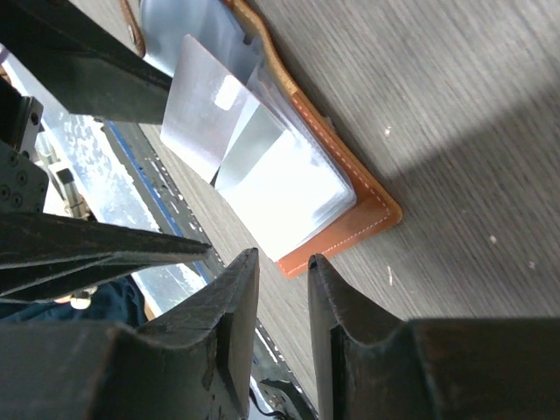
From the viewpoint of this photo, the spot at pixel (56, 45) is 14.2 cm away.
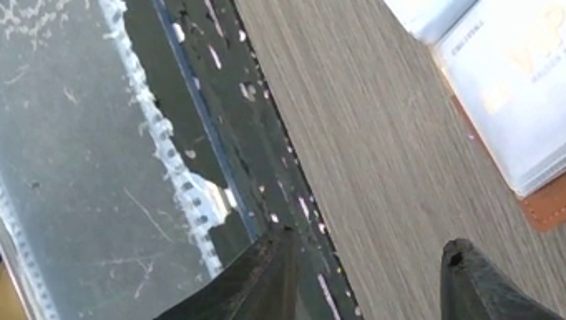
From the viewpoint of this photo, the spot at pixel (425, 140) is 27.9 cm away.
